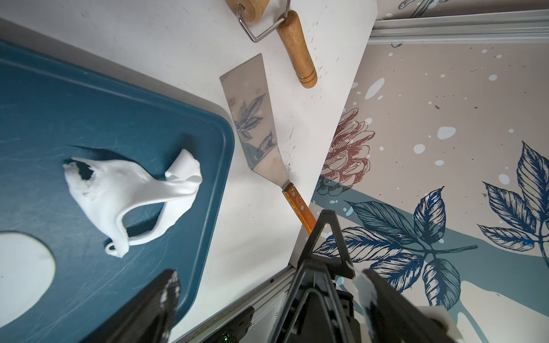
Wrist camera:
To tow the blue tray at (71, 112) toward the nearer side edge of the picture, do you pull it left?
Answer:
yes
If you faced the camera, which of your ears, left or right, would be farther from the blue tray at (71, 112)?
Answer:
left
